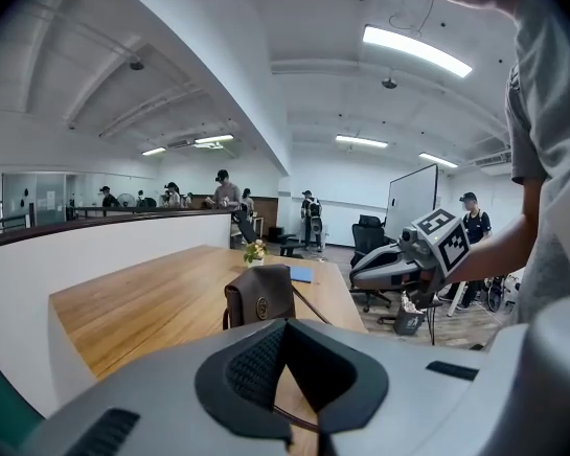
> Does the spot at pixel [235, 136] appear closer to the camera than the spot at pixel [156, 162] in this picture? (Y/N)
Y.
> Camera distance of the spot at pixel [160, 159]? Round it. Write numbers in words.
Nineteen feet.
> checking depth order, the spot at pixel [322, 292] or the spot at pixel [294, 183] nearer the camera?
The spot at pixel [322, 292].
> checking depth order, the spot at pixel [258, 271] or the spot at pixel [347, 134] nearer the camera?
The spot at pixel [258, 271].
